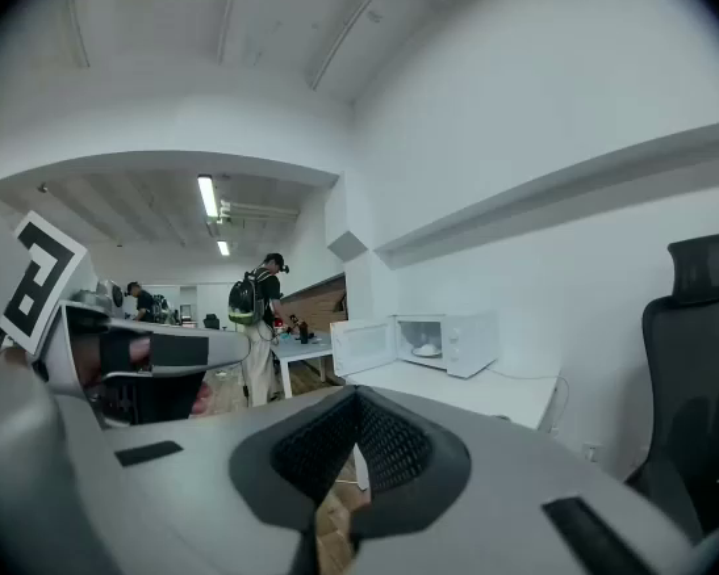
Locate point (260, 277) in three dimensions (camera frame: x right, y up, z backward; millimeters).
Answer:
(-916, 91, -1742)

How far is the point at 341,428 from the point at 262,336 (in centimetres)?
197.9

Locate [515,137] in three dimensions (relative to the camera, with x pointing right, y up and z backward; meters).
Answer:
(0.611, 0.593, -0.540)

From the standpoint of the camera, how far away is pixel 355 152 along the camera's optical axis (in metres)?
1.565

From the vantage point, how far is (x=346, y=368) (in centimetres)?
86.9

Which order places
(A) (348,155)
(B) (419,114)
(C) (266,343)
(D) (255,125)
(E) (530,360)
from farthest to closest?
1. (C) (266,343)
2. (A) (348,155)
3. (D) (255,125)
4. (B) (419,114)
5. (E) (530,360)

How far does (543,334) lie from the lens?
648 mm

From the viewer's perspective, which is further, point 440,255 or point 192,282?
point 192,282

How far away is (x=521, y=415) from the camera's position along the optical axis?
37.1cm

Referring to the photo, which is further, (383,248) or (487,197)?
(383,248)

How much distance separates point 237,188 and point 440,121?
312.4 centimetres

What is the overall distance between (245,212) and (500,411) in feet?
12.559

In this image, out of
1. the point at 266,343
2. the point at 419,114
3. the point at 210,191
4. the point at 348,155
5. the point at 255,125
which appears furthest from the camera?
the point at 210,191

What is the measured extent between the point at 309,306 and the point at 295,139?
233.2 cm

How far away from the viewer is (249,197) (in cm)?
301.7

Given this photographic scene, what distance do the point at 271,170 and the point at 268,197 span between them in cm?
211.0

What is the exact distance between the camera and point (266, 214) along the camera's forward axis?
125.05 inches

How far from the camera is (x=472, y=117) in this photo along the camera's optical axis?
675mm

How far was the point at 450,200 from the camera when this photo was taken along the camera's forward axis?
850 mm

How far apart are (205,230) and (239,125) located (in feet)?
12.356

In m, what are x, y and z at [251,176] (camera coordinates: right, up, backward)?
(-1.594, 1.633, -2.506)

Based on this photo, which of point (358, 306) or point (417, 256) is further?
point (358, 306)

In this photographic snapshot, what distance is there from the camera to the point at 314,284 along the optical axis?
8.478 feet
